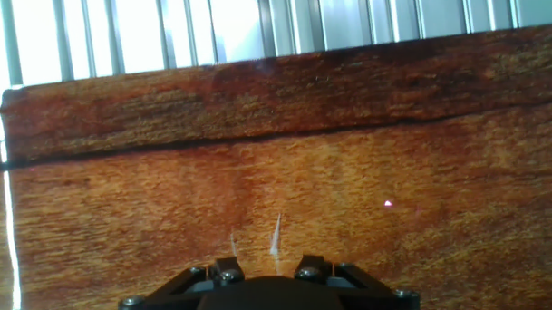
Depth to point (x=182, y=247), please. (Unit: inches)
Its depth is about 13.0 inches.
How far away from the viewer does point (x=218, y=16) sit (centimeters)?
Estimated at 31.7 centimeters.
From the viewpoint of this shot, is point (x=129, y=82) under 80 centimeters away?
yep
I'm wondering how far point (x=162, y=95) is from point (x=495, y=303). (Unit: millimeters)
Somewhere around 320 millimeters.
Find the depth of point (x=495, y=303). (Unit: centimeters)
Approximately 34.3 centimeters.
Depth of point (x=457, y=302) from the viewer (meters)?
About 0.342 meters.
